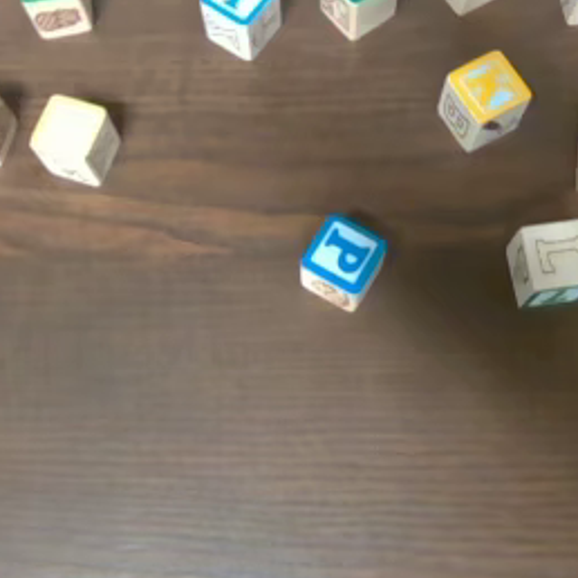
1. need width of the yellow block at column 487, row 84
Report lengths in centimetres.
2.9 centimetres
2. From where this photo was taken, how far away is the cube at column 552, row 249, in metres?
0.319 metres
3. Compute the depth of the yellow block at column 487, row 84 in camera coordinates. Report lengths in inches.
13.5 inches
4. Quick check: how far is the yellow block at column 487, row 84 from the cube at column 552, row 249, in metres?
0.086 metres
